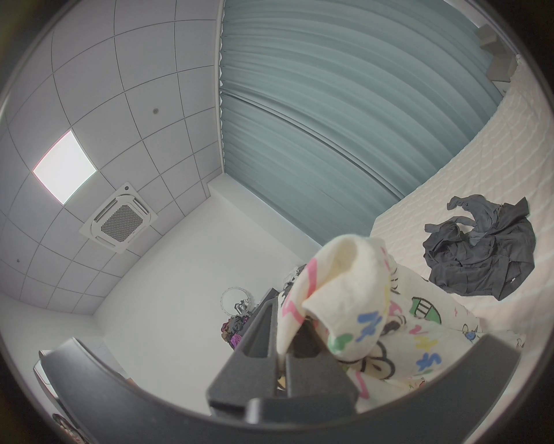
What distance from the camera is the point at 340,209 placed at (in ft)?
5.871

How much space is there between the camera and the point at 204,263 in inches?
95.06

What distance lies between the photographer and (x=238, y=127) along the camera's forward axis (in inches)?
73.33

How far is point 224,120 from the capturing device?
6.305ft

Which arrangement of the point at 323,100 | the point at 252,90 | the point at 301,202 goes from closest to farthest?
1. the point at 323,100
2. the point at 252,90
3. the point at 301,202

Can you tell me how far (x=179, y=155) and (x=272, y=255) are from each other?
222.3cm

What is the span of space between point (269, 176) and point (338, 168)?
1.093m

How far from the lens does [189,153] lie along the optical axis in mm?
1947

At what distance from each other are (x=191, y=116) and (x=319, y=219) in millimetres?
2313

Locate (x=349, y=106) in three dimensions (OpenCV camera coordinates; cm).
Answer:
(60.2, -94.6, 95.8)

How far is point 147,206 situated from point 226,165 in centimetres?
161.2

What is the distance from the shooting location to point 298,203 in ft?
7.317

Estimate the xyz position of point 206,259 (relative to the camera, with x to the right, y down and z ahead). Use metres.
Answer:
(-1.245, 0.652, 2.454)

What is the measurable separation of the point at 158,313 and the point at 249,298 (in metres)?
1.653

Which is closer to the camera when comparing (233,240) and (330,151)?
(330,151)

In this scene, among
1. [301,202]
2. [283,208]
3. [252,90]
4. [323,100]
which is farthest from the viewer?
[283,208]

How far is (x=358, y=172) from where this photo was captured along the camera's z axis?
4.321 ft

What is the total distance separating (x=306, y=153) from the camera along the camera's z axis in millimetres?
1556

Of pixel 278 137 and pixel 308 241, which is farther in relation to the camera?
pixel 308 241

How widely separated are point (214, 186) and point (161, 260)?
1730mm

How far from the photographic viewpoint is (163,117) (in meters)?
1.245

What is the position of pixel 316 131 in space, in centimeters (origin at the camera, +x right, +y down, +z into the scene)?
(39.6, -88.4, 130.2)

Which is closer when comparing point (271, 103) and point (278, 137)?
point (271, 103)
